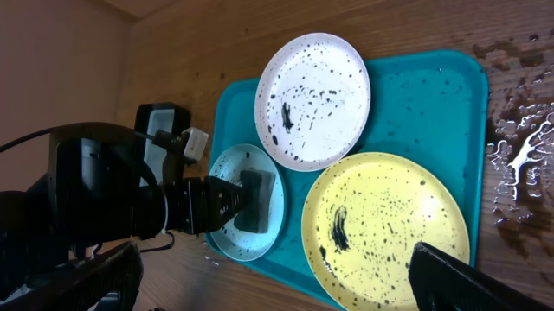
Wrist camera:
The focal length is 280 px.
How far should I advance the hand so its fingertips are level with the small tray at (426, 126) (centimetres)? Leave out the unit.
22.0
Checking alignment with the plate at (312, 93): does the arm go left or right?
right
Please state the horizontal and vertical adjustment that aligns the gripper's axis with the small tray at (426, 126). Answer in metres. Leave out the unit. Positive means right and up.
[0.164, -0.028]
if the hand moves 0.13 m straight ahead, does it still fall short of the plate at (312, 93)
yes
